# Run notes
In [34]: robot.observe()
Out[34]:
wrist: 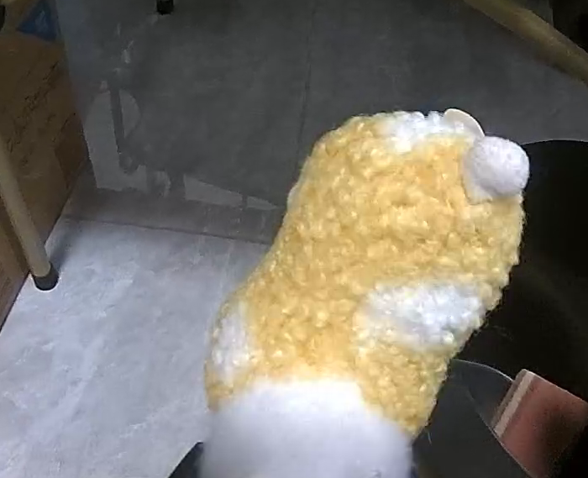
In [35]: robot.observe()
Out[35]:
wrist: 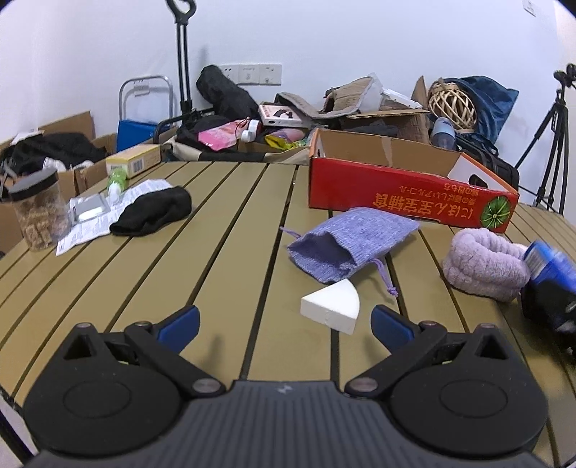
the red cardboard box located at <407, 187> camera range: 13 in.
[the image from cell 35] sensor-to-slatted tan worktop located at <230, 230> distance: 13 in.
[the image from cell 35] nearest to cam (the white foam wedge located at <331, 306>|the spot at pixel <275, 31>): The white foam wedge located at <331, 306>.
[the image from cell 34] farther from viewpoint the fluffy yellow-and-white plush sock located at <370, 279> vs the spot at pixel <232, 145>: The spot at pixel <232, 145>.
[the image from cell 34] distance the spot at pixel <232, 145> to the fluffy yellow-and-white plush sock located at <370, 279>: 22 in.
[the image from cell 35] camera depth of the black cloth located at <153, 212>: 12 in.
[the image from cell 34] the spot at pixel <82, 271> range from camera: 22 in.
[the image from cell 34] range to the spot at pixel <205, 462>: 4 in.
